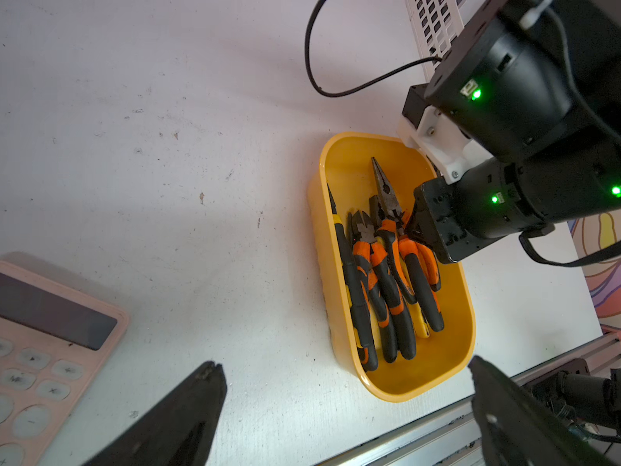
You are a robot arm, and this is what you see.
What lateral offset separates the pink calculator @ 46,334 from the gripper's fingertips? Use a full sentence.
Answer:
The left/right displacement of the pink calculator @ 46,334 relative to the tool tip is 19.2 centimeters left.
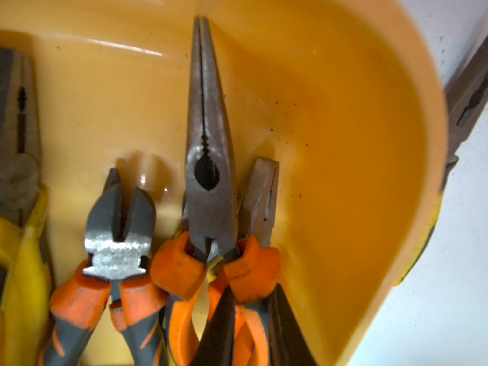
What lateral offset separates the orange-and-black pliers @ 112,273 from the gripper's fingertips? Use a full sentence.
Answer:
The left/right displacement of the orange-and-black pliers @ 112,273 relative to the tool tip is 6.5 centimeters left.
